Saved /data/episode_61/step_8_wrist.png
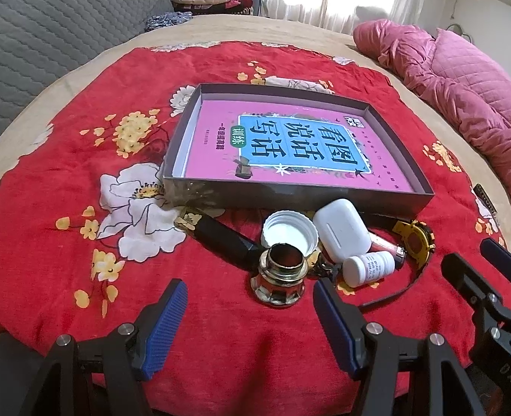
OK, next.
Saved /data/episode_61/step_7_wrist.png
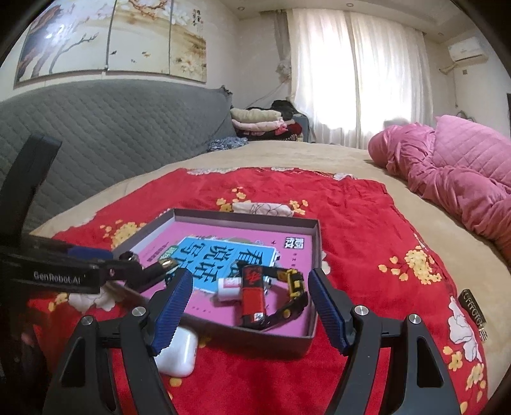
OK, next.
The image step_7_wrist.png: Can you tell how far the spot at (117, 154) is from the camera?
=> 0.743m.
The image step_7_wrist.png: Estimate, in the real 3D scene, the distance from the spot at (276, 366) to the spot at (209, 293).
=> ~0.121m
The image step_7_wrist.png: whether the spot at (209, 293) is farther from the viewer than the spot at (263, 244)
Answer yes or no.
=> no
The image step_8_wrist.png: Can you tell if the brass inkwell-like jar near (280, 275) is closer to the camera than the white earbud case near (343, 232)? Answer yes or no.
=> yes
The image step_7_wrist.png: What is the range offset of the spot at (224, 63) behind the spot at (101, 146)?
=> 1.252m.
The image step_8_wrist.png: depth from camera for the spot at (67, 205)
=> 0.189m, roughly.
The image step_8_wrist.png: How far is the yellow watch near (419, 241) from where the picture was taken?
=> Maybe 0.201m.
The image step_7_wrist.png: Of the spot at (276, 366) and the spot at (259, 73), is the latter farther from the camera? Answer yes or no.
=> yes
